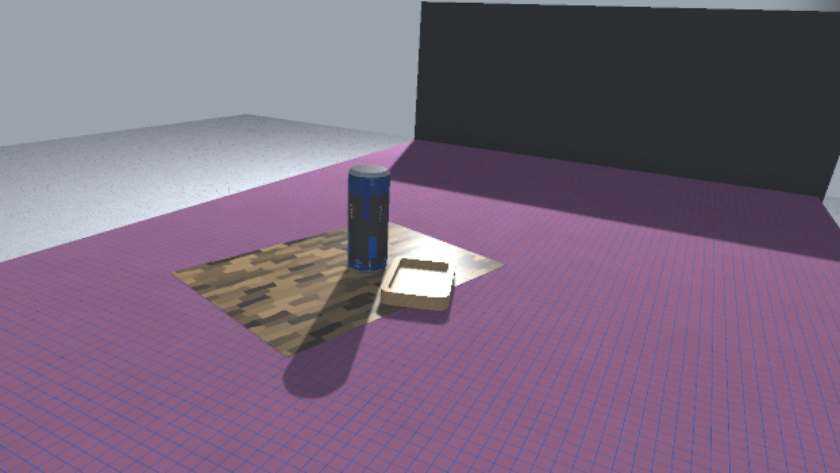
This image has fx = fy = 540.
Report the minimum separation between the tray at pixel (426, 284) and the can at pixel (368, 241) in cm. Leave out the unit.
1.1
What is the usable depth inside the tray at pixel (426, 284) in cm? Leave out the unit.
0.8
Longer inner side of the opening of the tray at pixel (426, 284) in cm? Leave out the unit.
9.8
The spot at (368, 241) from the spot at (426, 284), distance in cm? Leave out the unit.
9.4
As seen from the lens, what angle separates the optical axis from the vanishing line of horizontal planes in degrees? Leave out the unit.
20
